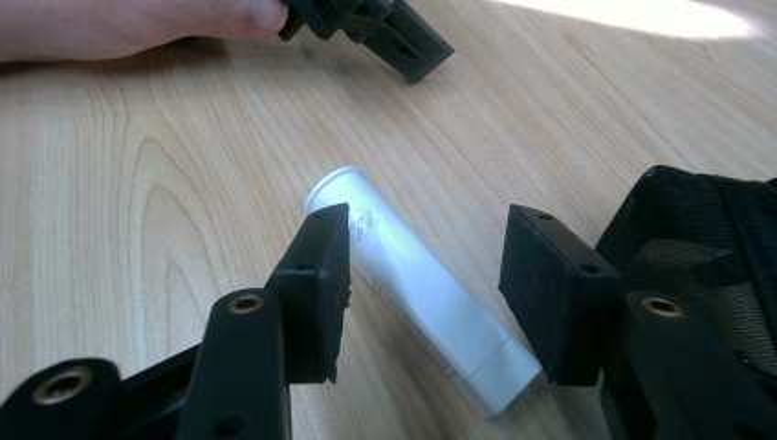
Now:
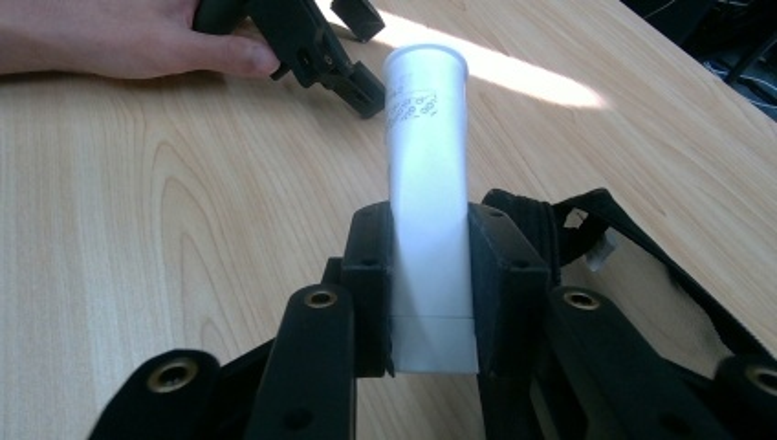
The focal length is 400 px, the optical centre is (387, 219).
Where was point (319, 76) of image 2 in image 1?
[341, 18]
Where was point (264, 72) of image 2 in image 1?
[269, 29]
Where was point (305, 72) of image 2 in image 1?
[319, 14]
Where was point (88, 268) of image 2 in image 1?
[42, 323]
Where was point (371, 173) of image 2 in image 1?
[426, 156]
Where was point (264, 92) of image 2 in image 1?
[277, 62]
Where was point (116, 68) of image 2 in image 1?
[80, 46]
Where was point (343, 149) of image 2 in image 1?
[385, 127]
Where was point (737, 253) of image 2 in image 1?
out of view
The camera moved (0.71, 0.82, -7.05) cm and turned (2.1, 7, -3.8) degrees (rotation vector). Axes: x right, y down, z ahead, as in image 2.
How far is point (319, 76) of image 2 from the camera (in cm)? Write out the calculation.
Same point in image 1: (341, 18)
Lens distortion: small
With the camera's turn undone = (341, 18) rotated by (-2.1, -7, 3.8) degrees = (305, 28)
Shift in y = 28 - 76 = -48 px
Pixels from centre = 28 - 219 = -191 px
Depth = (focal length * move down - pixels from centre * move ahead) / shift = (400 * 0.82 - (-191) * (-7.05)) / (-48) = (328 - 1346.55) / (-48) = -1018.55 / (-48) = 21.2 cm
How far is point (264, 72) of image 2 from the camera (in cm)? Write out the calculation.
Same point in image 1: (269, 29)
Lens distortion: small
With the camera's turn undone = (269, 29) rotated by (-2.1, -7, 3.8) degrees = (229, 30)
Shift in y = 30 - 72 = -42 px
Pixels from centre = 30 - 219 = -189 px
Depth = (focal length * move down - pixels from centre * move ahead) / shift = (400 * 0.82 - (-189) * (-7.05)) / (-42) = (328 - 1332.45) / (-42) = -1004.45 / (-42) = 23.9 cm
